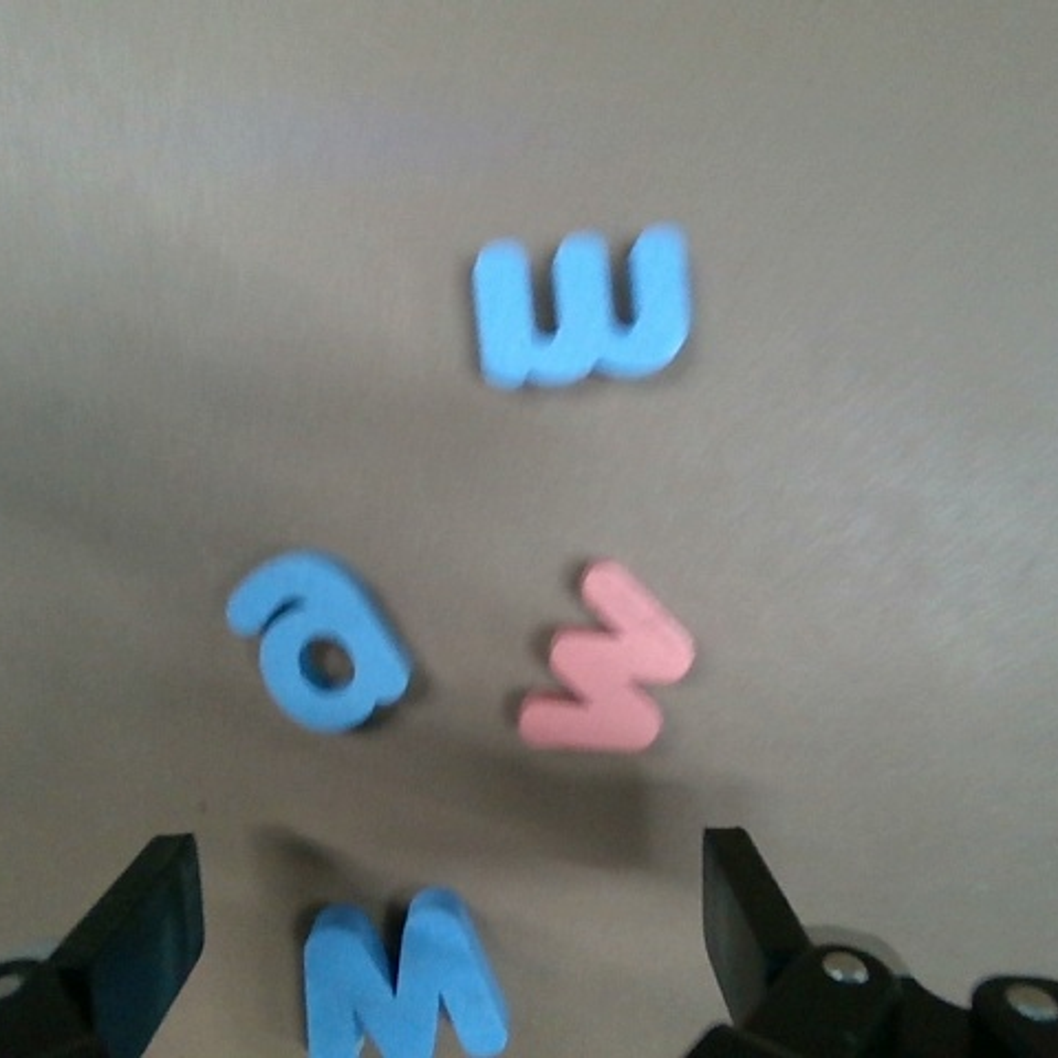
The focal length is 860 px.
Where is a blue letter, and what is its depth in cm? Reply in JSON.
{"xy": [516, 353], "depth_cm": 14.9}
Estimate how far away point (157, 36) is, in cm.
15.4
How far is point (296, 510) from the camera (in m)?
0.160
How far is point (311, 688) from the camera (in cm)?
15.6
